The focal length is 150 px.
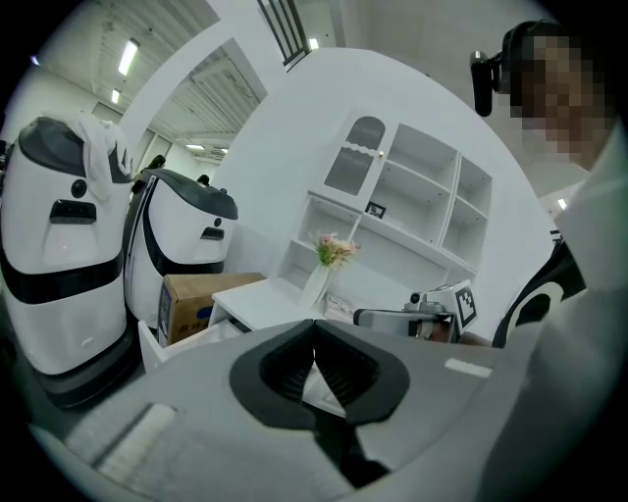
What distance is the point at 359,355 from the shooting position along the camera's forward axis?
60 mm

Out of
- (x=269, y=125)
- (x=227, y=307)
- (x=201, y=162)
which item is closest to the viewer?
(x=227, y=307)

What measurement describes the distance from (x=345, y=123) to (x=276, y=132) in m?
0.764

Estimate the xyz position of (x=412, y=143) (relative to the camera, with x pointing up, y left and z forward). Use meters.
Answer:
(0.709, -0.658, 0.763)

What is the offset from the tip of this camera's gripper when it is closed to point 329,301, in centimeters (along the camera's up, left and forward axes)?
(-23.1, -7.0, 65.9)

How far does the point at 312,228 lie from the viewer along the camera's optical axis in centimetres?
99.3

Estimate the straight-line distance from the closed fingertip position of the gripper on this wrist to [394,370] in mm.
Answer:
71

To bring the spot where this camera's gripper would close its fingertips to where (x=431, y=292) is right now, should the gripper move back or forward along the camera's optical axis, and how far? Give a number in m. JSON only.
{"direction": "forward", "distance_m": 0.080}

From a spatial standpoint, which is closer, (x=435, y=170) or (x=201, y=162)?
(x=435, y=170)

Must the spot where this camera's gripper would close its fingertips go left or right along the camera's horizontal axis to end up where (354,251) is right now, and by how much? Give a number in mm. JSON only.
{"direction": "right", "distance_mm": 152}

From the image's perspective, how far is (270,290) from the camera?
0.661 meters

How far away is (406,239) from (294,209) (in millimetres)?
767

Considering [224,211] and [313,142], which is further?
[313,142]

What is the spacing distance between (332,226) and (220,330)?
2.728ft

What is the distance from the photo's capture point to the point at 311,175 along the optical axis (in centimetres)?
104.7

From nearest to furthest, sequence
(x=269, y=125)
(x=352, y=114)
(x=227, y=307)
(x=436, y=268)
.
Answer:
(x=227, y=307)
(x=352, y=114)
(x=436, y=268)
(x=269, y=125)

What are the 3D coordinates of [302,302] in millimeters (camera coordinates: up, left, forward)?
(-247, 55, 654)

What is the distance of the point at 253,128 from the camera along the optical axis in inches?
48.48

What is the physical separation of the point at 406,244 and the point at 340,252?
1.638ft

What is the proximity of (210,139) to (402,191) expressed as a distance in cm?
521.3

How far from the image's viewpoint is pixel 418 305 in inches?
7.78

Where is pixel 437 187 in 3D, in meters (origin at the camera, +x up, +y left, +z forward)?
(0.334, -0.668, 0.639)

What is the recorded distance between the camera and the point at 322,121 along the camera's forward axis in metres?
1.055

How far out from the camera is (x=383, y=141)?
681 millimetres

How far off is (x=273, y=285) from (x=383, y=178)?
0.919 m

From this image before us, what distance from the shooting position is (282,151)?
112.1cm
